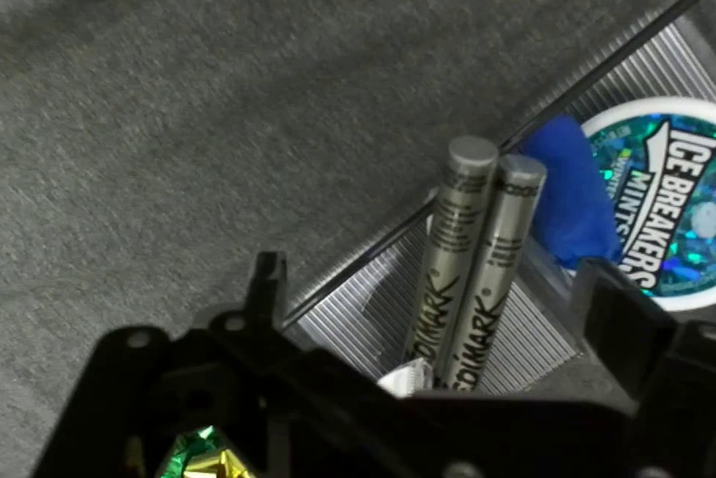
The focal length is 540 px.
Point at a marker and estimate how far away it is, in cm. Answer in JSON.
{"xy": [521, 172], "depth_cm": 18.0}
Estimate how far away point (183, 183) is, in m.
0.241
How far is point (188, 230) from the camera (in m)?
0.248
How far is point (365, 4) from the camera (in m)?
0.215
